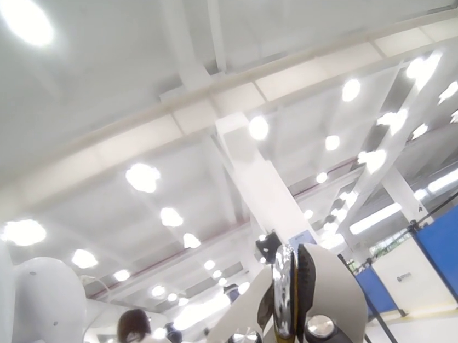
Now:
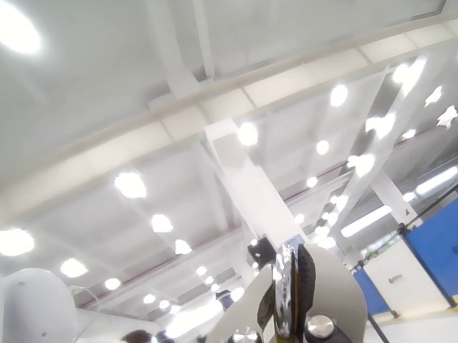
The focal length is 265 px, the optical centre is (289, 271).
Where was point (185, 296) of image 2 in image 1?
[193, 289]
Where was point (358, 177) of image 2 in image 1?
[369, 173]
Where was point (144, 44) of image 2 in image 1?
[157, 36]
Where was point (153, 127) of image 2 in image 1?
[164, 120]
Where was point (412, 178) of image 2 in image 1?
[424, 175]
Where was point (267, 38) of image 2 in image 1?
[280, 31]
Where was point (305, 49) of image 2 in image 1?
[318, 42]
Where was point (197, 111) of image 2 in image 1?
[208, 104]
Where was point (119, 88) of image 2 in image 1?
[132, 81]
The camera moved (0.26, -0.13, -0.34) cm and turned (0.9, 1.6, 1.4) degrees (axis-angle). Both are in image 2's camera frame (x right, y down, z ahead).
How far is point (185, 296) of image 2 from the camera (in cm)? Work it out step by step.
Match in image 1: (193, 289)
Lens distortion: small
With the camera's turn undone = (193, 289) rotated by (-0.9, -1.6, -1.4) degrees = (185, 296)
Shift in x = 185 − 185 = 0 px, too small to triangulate
Depth by eye ≈ 627.6 cm
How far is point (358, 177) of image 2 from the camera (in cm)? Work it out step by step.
Match in image 1: (369, 173)
Lens distortion: small
With the camera's turn undone = (369, 173) rotated by (-0.9, -1.6, -1.4) degrees = (358, 177)
Shift in x = 358 − 358 = 0 px, too small to triangulate
Depth by eye ≈ 526.7 cm
